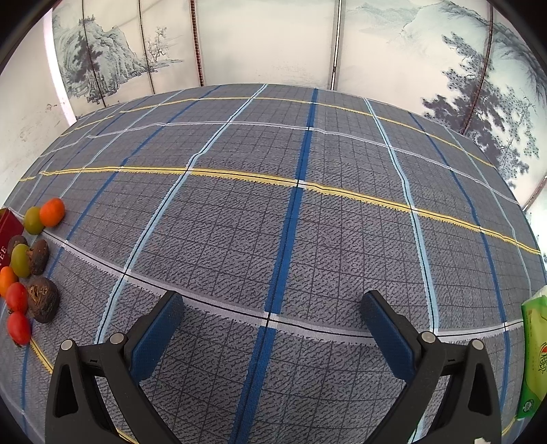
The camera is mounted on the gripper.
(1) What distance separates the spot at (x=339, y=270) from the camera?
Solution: Approximately 123 millimetres.
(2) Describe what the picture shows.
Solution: Two dark gripper fingers reach over a dark grey plaid cloth, with small round red, orange, green and dark brown objects at the left, a green packet at the right edge, and pale panels painted with trees behind.
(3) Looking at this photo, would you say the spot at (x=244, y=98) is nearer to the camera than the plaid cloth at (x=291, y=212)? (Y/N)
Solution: N
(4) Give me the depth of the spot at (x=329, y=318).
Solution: It's 105 millimetres away.
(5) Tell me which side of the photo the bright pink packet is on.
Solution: The packet is green, and it's on the right.
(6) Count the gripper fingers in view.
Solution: Two.
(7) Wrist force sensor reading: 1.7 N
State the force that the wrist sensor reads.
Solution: 1.7 N.
